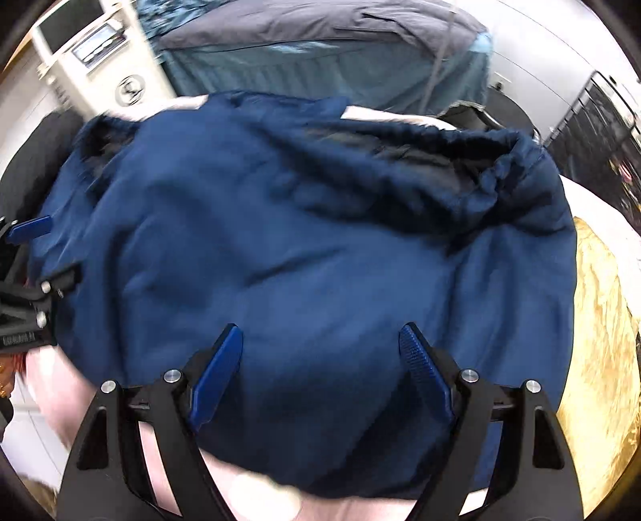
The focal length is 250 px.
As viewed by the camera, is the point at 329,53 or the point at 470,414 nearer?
the point at 470,414

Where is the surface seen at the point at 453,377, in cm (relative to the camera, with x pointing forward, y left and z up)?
(7.2, -4.8, -4.0)

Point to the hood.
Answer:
(421,160)

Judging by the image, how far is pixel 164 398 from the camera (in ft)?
0.199

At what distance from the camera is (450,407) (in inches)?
2.43

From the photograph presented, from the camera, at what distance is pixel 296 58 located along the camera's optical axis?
67.3cm

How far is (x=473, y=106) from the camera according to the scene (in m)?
0.520

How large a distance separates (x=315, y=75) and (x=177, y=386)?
99.8 cm

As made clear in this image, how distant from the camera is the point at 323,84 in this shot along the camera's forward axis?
0.757 meters

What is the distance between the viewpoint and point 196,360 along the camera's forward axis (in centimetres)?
8.2

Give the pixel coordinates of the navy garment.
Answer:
[301, 261]

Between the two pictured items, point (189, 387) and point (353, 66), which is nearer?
point (189, 387)

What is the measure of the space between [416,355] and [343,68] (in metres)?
0.887

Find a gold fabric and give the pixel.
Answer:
[601,341]

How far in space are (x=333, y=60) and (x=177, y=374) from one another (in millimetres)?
915

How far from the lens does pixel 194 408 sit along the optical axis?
6.3 cm

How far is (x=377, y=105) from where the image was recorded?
73.2 cm

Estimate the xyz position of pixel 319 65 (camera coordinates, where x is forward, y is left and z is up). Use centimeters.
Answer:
(66.6, -0.1, 70.9)

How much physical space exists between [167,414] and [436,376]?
9.0 cm

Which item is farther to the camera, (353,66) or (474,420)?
(353,66)
